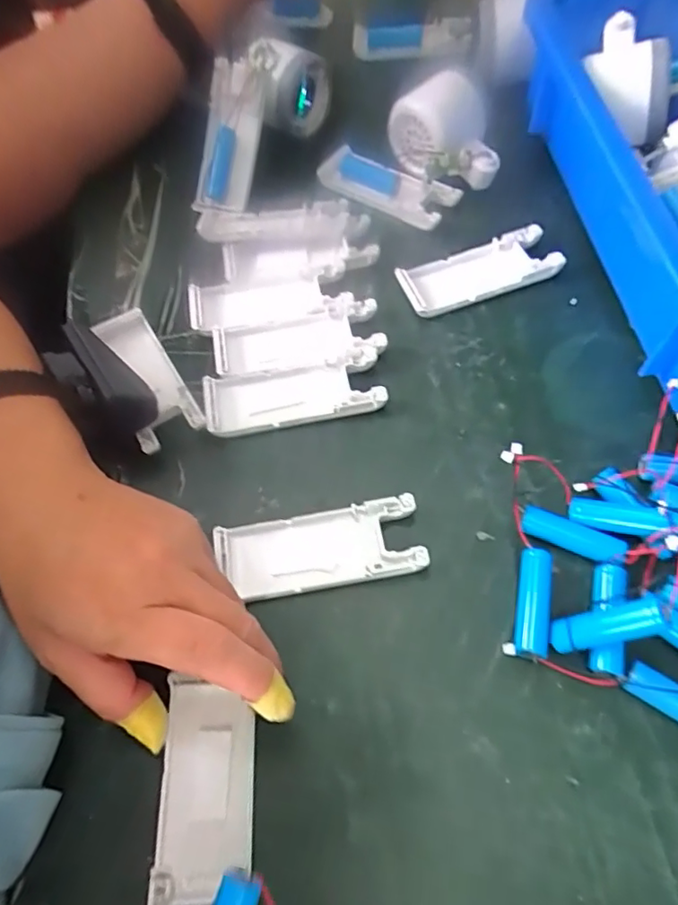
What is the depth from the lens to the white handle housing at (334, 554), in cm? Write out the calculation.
Edge pixels: (213, 548), (416, 510)
Real span parallel to the image plane ≈ 10.7 cm
Span in the image = sqrt((416 - 213)^2 + (548 - 510)^2) = 207 px
Focal length ≈ 550 px
Depth = focal length * real span / span in the image = 550 * 10.7 / 207 = 28.4 cm
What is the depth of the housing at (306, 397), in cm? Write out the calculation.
Edge pixels: (204, 410), (388, 393)
Real span parallel to the image plane ≈ 11.1 cm
Span in the image = sqrt((388 - 204)^2 + (410 - 393)^2) = 185 px
Depth = focal length * real span / span in the image = 550 * 11.1 / 185 = 33.0 cm
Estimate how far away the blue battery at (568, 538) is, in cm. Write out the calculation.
Edge pixels: (521, 517), (625, 557)
Real span parallel to the image plane ≈ 5.6 cm
Span in the image = sqrt((625 - 521)^2 + (557 - 517)^2) = 111 px
Depth = focal length * real span / span in the image = 550 * 5.6 / 111 = 27.7 cm
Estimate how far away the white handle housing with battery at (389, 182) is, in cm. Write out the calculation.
Edge pixels: (318, 167), (441, 215)
Real span parallel to the image plane ≈ 10.0 cm
Span in the image = sqrt((441 - 318)^2 + (215 - 167)^2) = 132 px
Depth = focal length * real span / span in the image = 550 * 10.0 / 132 = 41.7 cm
